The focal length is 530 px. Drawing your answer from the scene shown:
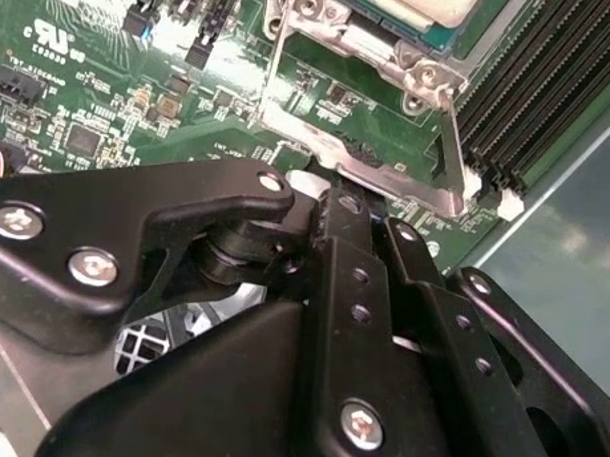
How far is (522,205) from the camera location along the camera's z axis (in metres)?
0.211

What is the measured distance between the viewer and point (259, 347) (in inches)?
3.00

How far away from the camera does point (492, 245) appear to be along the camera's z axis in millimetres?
220

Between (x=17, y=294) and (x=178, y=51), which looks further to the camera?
(x=178, y=51)

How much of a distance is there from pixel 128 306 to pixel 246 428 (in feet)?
0.073

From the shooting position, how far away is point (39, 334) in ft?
0.220

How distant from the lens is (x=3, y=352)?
65mm

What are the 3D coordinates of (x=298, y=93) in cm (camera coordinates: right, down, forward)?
(-0.2, -4.8, 18.6)

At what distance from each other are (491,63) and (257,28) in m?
0.081

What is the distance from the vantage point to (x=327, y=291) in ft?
0.279

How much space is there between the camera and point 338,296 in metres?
0.085

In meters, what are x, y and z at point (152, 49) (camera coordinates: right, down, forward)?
(-0.052, -0.061, 0.176)

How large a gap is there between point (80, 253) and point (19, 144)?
6.03 inches

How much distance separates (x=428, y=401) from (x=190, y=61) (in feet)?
0.459

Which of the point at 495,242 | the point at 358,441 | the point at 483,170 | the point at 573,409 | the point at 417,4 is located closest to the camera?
the point at 358,441

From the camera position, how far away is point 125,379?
64mm

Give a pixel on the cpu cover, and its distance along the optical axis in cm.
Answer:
[451,144], 18.5 cm
